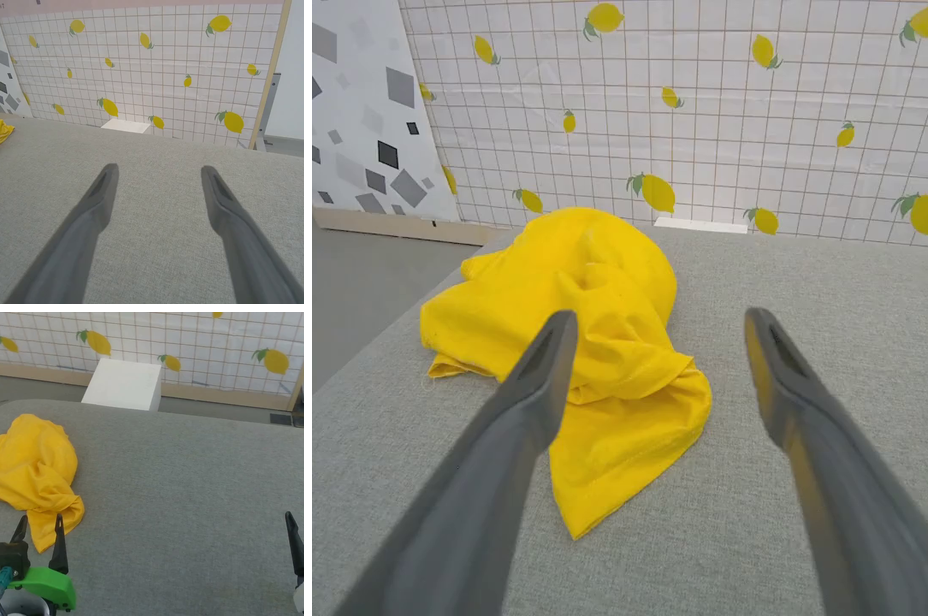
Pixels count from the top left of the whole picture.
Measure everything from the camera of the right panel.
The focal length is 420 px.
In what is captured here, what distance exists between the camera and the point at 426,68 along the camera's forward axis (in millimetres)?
949

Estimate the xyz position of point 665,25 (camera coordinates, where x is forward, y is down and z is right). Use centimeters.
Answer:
(76.6, -54.2, 8.8)

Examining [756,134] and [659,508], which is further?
[756,134]

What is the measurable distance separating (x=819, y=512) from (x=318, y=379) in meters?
1.061

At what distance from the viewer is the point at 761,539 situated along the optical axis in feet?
0.651

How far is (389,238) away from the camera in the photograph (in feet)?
4.431

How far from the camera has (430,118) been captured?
1026mm

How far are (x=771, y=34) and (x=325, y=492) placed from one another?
898 millimetres

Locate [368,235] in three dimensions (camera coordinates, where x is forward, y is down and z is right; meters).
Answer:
(1.383, -0.237, -0.816)

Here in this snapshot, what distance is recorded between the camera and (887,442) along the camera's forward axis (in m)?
0.227

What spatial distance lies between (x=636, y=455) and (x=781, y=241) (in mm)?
316

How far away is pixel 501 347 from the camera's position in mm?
278

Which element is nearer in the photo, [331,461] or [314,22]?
[331,461]

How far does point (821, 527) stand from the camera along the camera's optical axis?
6.4cm

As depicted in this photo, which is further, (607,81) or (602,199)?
(602,199)

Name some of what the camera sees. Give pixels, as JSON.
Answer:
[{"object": "garment", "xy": [587, 343]}]

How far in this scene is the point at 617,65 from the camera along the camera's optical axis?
2.731 feet

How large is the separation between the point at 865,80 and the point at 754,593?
87.0 centimetres
